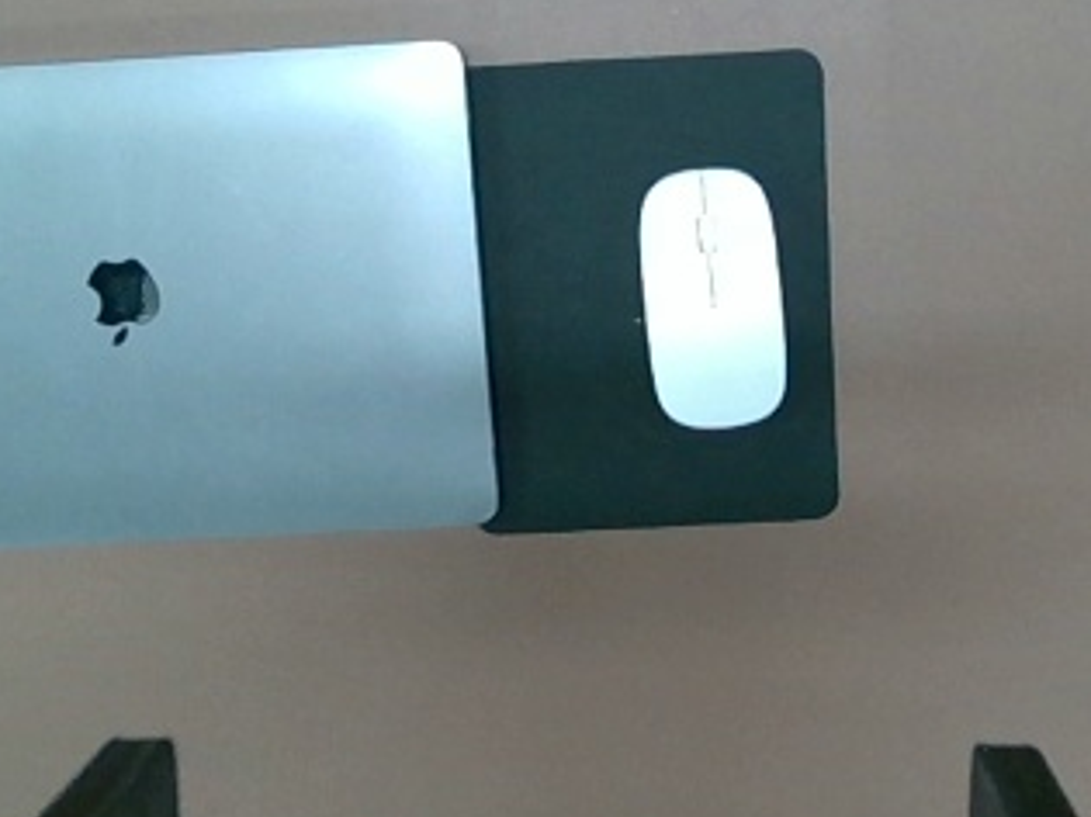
### If a gripper carried one of them right in front of its camera, which would leave less of the scene visible, the silver laptop or the white mouse?
The silver laptop

### In standard image pixel coordinates, would the check x(the white mouse) > x(the silver laptop) pass?
Yes

### If a camera held a short fixed distance away must tile images to capture a whole object, which of the white mouse or the silver laptop would need more tiles?
The silver laptop

### If the silver laptop were slid straight toward the white mouse, would it move left or right across the image?
Right

